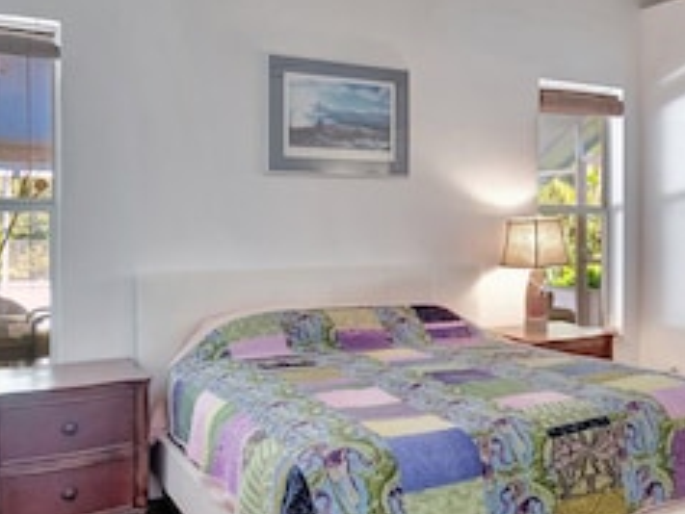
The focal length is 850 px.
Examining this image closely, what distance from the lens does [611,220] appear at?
4920 mm

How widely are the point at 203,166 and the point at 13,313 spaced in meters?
0.95

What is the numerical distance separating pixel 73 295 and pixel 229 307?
598mm

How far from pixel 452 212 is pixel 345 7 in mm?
1144

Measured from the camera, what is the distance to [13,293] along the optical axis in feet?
13.0

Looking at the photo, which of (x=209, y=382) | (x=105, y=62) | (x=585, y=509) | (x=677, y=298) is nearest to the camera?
(x=585, y=509)

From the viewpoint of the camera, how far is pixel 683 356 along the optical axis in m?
4.59

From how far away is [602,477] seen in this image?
228 cm

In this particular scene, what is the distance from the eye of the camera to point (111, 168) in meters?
3.88

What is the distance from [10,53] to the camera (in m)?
3.83

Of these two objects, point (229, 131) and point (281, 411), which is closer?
point (281, 411)

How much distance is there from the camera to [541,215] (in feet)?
15.6

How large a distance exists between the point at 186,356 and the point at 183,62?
1.28m

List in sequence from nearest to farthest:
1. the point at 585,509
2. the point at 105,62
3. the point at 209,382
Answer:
1. the point at 585,509
2. the point at 209,382
3. the point at 105,62

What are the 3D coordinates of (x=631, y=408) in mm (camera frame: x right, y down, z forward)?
(847, 450, 2391)

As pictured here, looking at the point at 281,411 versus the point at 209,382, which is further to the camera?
the point at 209,382

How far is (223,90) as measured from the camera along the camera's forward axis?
13.2 ft

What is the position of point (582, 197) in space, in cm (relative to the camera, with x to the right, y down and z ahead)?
(143, -35, 490)

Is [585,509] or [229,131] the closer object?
[585,509]

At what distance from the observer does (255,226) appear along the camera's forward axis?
13.5 ft

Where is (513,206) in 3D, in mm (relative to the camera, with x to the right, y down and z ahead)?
(942, -278, 4586)

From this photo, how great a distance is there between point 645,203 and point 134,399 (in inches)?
119

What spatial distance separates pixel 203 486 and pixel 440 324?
4.35ft
